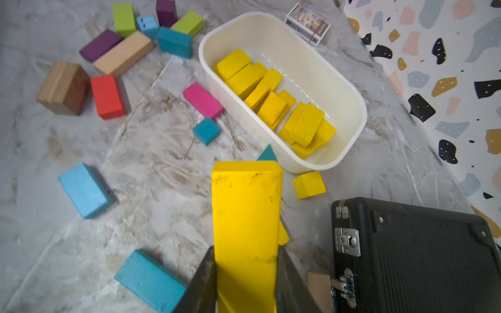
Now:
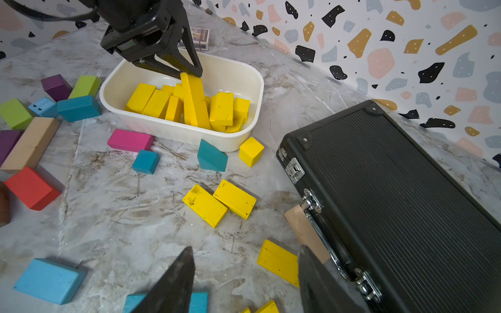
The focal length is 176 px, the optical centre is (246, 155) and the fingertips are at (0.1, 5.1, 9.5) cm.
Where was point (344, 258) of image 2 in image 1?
out of view
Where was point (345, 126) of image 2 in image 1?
[435, 233]
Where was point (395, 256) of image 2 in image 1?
out of view
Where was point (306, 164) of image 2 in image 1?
[366, 248]
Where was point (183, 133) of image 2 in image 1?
[254, 126]
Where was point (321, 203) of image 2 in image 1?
[358, 299]
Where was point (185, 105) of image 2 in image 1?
[268, 97]
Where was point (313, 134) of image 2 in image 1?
[392, 218]
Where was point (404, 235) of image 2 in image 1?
out of view
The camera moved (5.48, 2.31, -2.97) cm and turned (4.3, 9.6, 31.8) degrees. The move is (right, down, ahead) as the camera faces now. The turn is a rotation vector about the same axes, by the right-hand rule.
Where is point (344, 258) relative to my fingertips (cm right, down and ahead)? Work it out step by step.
Same point in image 1: out of view, so can't triangulate
Depth by eye ≈ 23.0 cm
Right of the camera ≈ 12.8 cm
Down from the camera ≈ 12.6 cm
From the fingertips = (right, down, depth) − fingertips = (12.8, 12.6, 23.0) − (0.1, 5.1, 9.5) = (12.7, 7.5, 13.5) cm
If I closed now, would that point be between the fingertips? no
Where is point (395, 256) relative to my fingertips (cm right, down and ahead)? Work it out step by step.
Same point in image 1: out of view, so can't triangulate
Depth by eye ≈ 20.1 cm
Right of the camera ≈ 17.0 cm
Down from the camera ≈ 10.8 cm
From the fingertips = (right, down, depth) − fingertips = (17.0, 10.8, 20.1) − (0.1, 5.1, 9.5) = (16.9, 5.7, 10.6) cm
If I closed now, would that point be between the fingertips? no
